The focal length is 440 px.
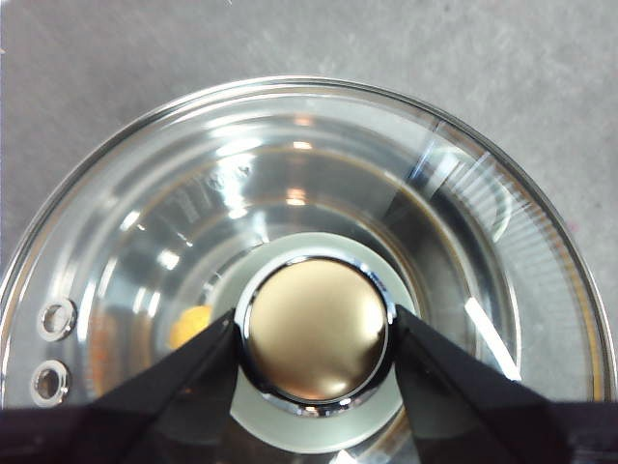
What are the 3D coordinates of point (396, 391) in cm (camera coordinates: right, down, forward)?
(2.3, 4.6, 12.6)

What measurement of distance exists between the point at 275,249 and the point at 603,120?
44.5 centimetres

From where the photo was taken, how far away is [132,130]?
174mm

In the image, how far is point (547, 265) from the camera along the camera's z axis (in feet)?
0.645

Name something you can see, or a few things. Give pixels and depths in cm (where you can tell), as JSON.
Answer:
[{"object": "knob", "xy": [317, 329], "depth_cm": 11.2}, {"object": "corn", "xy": [191, 324]}]

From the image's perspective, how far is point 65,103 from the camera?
1.330 feet

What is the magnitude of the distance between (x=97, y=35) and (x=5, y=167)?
15.4 cm

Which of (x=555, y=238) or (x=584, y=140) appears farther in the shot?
(x=584, y=140)

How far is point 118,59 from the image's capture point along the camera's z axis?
0.422 m

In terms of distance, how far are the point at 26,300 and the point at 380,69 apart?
377 millimetres

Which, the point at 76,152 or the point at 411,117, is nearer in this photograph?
the point at 411,117

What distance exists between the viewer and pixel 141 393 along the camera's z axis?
83 mm

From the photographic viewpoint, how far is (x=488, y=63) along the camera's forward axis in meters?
0.450

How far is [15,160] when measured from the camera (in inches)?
15.24

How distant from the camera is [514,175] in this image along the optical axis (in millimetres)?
180

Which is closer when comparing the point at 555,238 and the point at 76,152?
the point at 555,238

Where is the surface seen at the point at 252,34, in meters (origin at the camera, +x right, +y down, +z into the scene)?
(-0.064, -0.198, 0.440)

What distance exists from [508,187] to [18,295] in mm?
194
